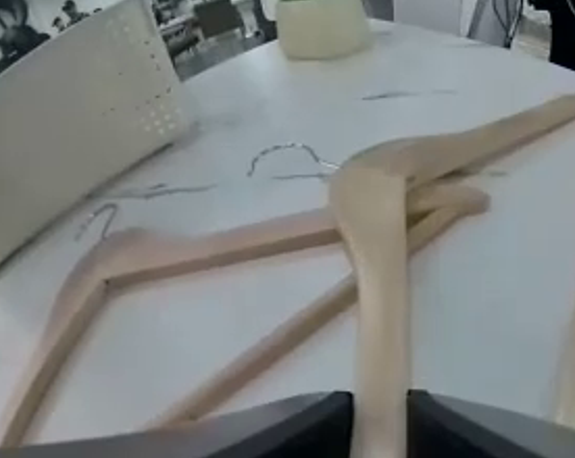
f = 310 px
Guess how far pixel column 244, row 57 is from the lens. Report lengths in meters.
0.488 m
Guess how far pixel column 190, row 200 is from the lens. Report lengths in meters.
0.261 m
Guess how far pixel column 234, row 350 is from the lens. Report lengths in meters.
0.161 m
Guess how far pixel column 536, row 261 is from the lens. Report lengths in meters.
0.132 m
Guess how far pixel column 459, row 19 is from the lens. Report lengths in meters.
1.963 m
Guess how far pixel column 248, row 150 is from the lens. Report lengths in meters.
0.284 m
